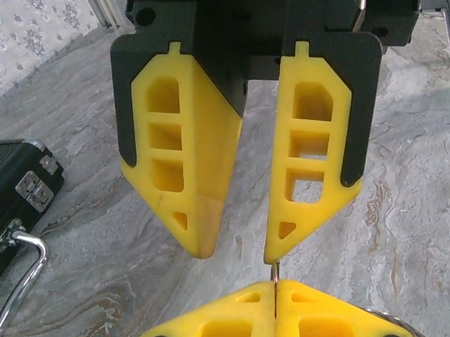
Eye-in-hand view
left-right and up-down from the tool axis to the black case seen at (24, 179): Left 249 mm, down 82 mm.
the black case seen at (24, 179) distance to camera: 341 mm.
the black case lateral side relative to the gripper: Left.
